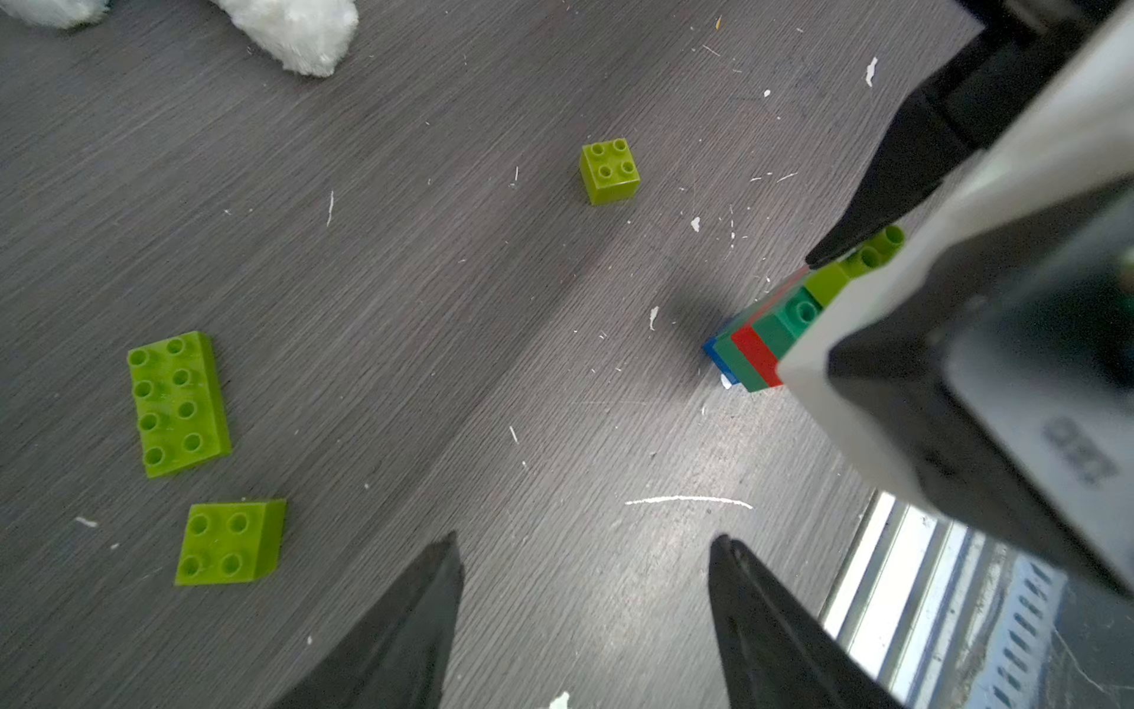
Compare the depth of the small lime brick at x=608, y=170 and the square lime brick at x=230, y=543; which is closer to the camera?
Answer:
The square lime brick
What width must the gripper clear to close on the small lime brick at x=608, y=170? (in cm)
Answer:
3.5 cm
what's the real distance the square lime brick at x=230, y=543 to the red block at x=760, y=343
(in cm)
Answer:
25.7 cm
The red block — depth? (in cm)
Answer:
18.3 cm
